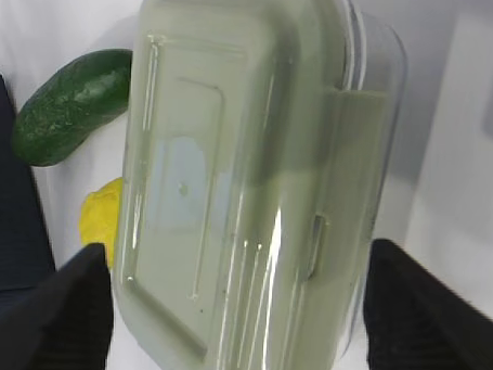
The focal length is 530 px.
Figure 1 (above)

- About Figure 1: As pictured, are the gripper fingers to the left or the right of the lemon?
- right
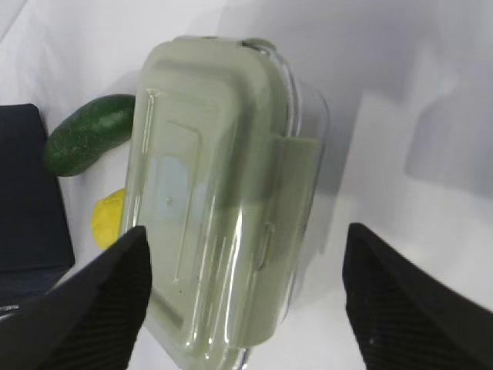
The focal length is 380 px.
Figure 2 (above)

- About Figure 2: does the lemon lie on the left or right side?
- left
